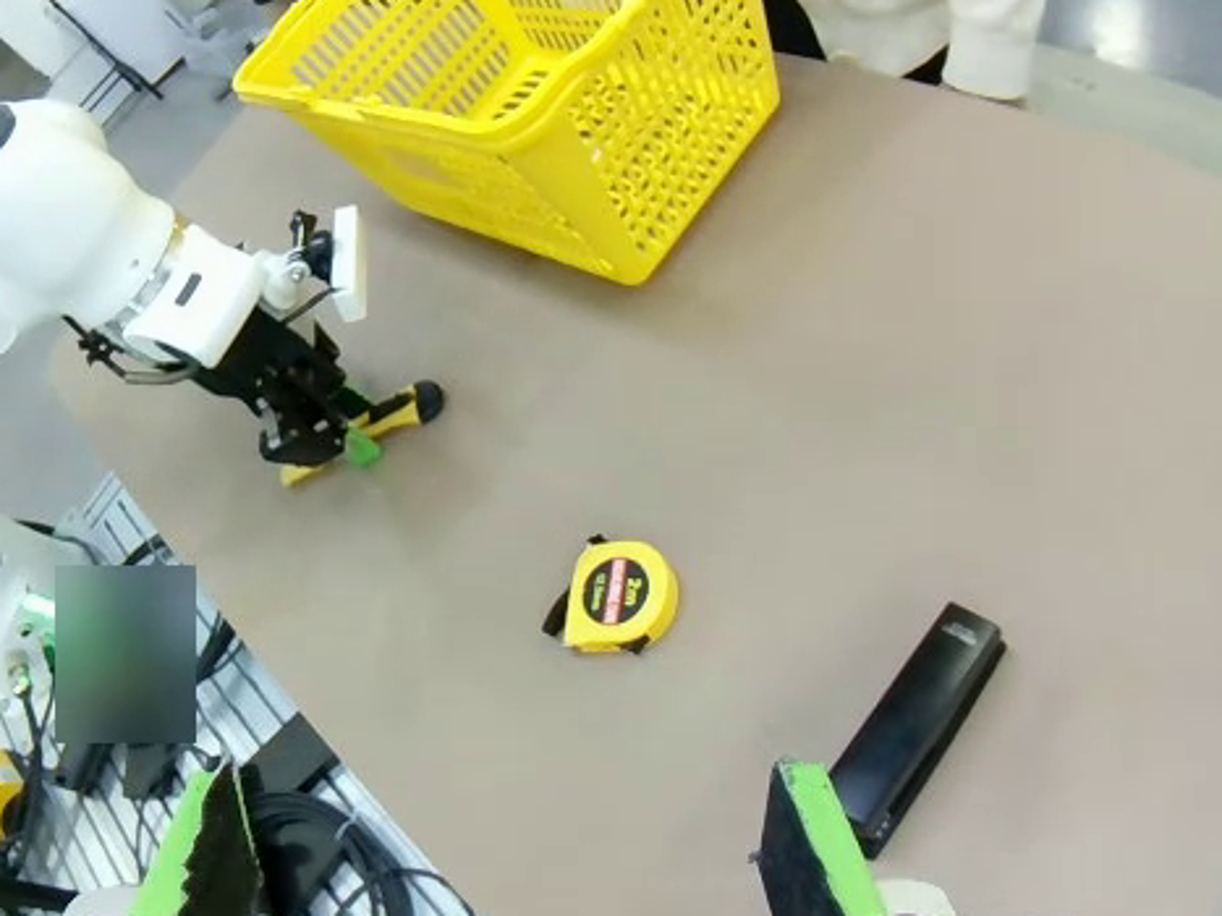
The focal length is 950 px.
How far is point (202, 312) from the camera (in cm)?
49.7
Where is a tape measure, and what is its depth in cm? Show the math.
Position in the image: (618, 605)
Opposite edges: (593, 650), (648, 546)
Size in the image = sqrt((648 - 593)^2 + (650 - 546)^2) = 118 px
Real size ≈ 6.3 cm
Distance = focal length * real size / size in the image = 950 * 6.3 / 118 = 50.7 cm
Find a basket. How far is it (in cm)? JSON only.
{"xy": [461, 82], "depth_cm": 77.7}
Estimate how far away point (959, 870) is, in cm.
36.8
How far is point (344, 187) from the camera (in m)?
0.875
